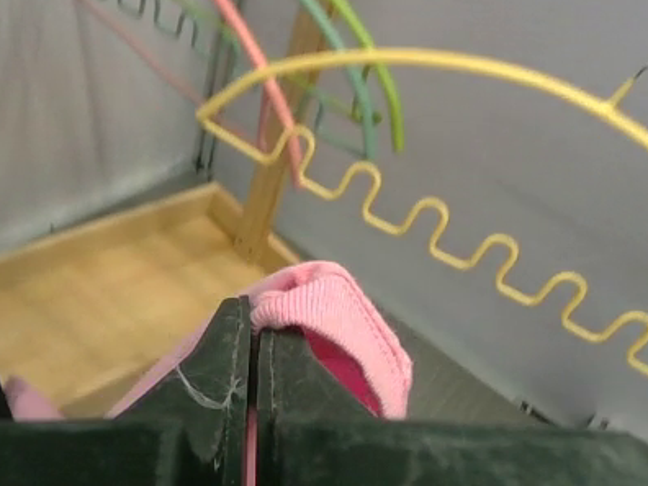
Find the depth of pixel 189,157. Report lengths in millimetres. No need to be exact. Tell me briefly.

I'd estimate 1106 mm.

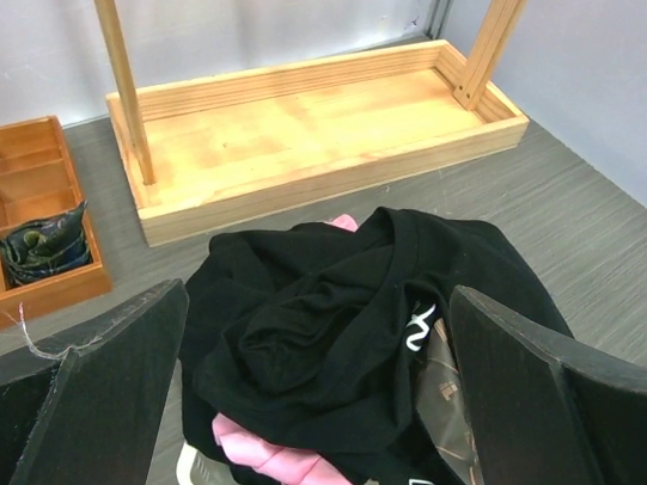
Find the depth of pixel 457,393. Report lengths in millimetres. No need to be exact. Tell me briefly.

I'd estimate 247 mm.

